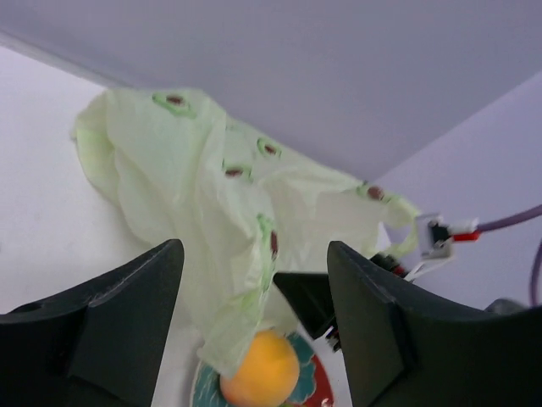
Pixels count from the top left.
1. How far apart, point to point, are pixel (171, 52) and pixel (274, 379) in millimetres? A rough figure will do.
Roughly 484 mm
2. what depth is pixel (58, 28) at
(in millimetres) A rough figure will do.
Roughly 455 mm
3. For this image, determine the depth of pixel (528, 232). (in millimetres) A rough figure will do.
Roughly 688 mm
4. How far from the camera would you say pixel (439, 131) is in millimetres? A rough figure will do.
Roughly 847 mm
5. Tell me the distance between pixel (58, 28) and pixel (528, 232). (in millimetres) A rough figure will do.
Roughly 921 mm
